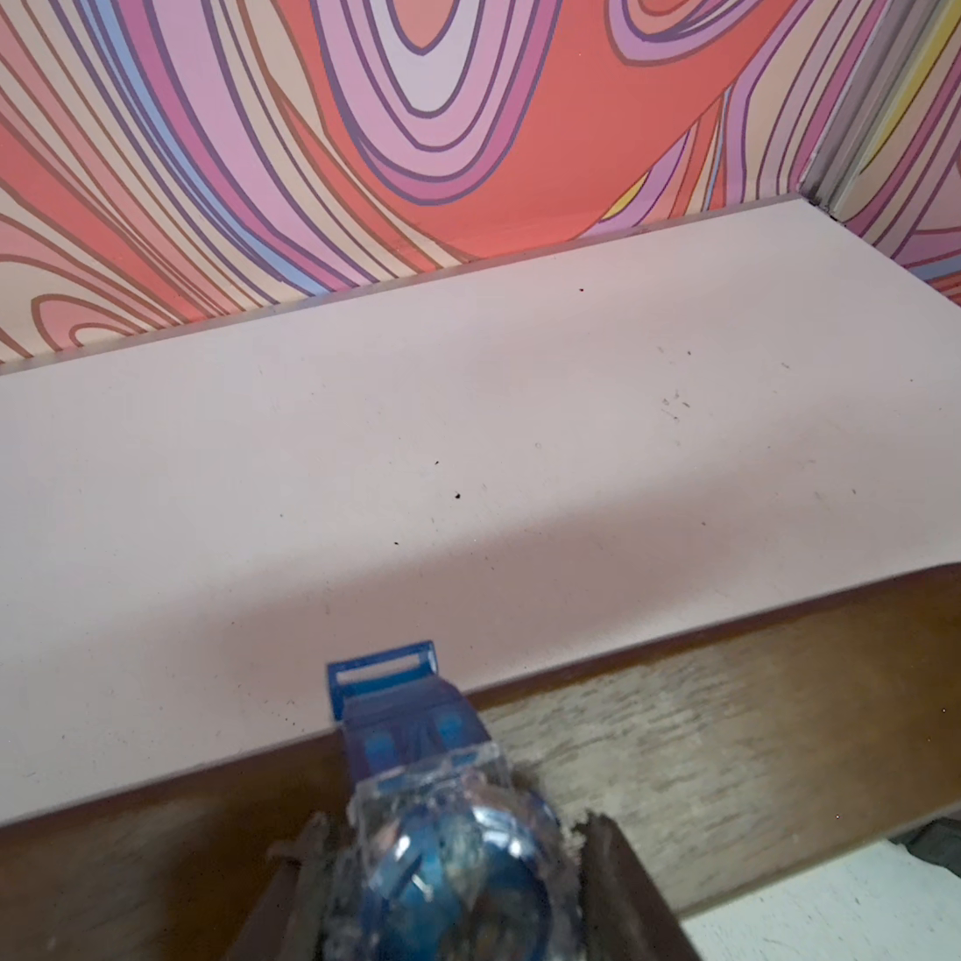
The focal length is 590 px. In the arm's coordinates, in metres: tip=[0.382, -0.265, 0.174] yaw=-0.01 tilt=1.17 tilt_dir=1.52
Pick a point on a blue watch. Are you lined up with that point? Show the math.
Blue watch: at (453, 918)
Where the gripper would land if it went straight down: (452, 849)
Error right in the image ≈ -0.001 m
Error up in the image ≈ -0.011 m
Image right, in the arm's axes = (cos(yaw), sin(yaw)) = (cos(-0.01), sin(-0.01)) = (1.000, -0.010)
Image up, in the arm's axes = (-sin(yaw), cos(yaw)) = (0.010, 1.000)
Move = error right * image right + error up * image up = -0.001 * (1.000, -0.010) + (-0.011) * (0.010, 1.000) = (-0.001, -0.011) m
New position = tip + move = (0.382, -0.265) + (-0.001, -0.011) = (0.381, -0.276) m
Length of the move = sqrt((-0.001)^2 + (-0.011)^2) = 0.011 m
Lined up (within 0.02 m)? 0.011 < 0.02, so yes
